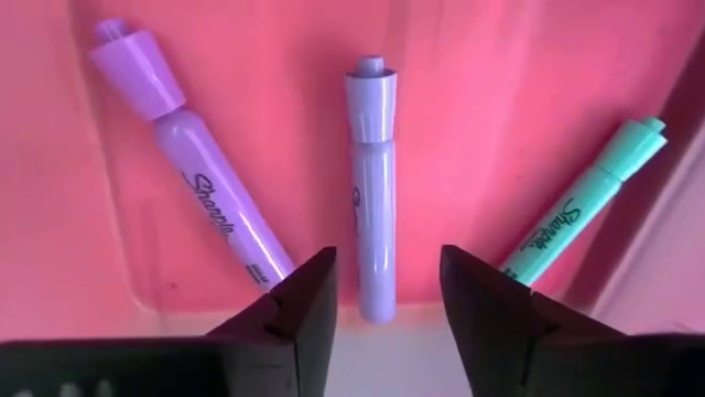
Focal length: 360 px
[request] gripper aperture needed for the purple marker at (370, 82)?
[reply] 17 mm
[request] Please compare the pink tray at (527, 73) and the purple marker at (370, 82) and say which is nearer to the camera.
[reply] The purple marker
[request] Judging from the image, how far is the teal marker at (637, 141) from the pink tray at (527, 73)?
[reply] 58 mm
